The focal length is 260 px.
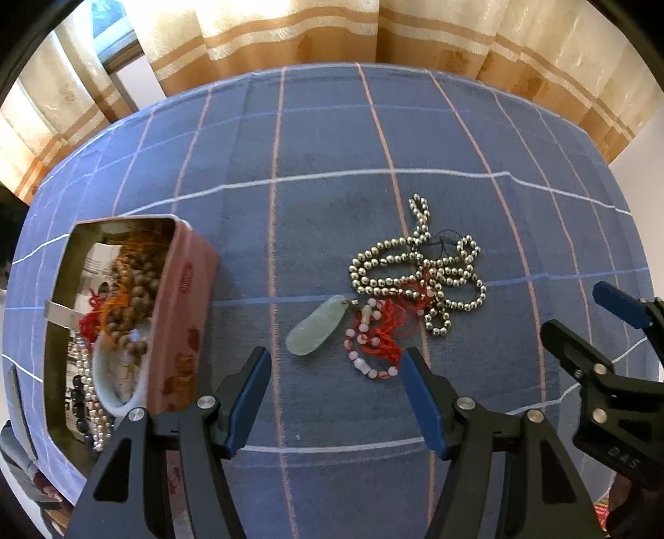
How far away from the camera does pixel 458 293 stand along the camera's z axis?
0.496 ft

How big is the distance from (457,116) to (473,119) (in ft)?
0.069

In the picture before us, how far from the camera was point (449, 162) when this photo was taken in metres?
0.180

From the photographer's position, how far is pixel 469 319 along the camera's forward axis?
0.146 m

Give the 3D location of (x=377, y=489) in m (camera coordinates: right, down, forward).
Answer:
(0.026, 0.126, 0.119)

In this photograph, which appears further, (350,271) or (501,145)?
(501,145)

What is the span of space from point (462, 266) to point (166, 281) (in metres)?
0.178

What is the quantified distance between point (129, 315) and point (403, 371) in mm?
148

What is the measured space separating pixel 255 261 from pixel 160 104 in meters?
0.305

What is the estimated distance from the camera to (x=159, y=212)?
0.575 ft

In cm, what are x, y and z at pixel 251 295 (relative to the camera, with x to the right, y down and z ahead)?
(-5.2, 0.7, 15.4)

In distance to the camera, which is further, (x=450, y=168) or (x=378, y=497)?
(x=450, y=168)

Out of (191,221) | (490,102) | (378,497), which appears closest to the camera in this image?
(378,497)

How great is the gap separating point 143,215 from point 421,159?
0.681 feet

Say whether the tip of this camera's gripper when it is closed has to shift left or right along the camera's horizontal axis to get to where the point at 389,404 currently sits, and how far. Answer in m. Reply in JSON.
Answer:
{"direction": "right", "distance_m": 0.032}

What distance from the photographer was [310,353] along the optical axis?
0.473 feet

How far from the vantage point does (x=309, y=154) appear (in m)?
0.184

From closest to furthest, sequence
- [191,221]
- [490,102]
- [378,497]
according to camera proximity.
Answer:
[378,497]
[191,221]
[490,102]

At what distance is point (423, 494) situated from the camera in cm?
11.5

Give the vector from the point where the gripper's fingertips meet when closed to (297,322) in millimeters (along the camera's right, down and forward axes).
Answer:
(-22, -13, 19)

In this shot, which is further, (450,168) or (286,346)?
(450,168)

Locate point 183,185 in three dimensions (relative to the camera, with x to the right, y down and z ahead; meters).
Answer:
(-0.131, -0.087, 0.182)

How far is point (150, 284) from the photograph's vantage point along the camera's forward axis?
0.123 metres

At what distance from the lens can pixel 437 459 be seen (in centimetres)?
12.3

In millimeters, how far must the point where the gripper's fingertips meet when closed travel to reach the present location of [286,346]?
32

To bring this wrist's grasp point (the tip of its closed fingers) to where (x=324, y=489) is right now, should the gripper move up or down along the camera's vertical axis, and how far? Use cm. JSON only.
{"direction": "down", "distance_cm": 9.0}

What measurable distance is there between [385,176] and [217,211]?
12.9 centimetres
